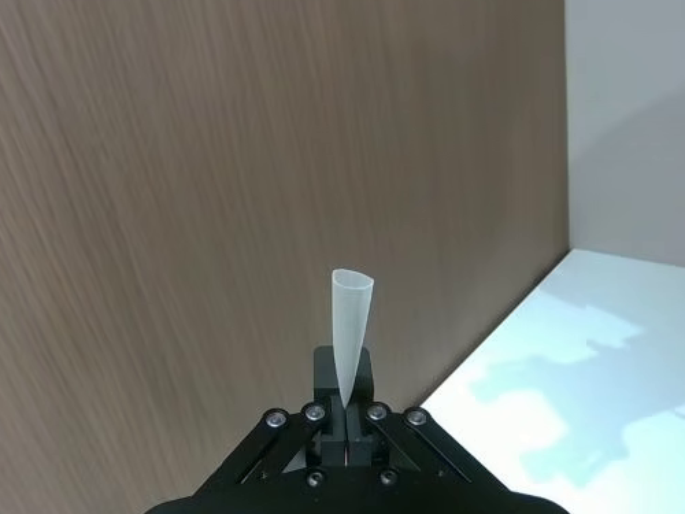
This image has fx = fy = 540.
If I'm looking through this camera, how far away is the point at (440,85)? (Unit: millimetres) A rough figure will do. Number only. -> 465
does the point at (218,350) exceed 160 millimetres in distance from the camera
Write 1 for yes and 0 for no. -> 1
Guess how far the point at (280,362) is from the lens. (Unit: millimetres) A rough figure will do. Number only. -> 394
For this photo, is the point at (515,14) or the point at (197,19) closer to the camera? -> point at (197,19)
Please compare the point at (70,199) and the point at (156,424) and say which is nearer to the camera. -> point at (70,199)
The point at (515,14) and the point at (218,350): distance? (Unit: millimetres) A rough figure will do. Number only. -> 431
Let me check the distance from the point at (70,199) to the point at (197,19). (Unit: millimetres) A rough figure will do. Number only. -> 122
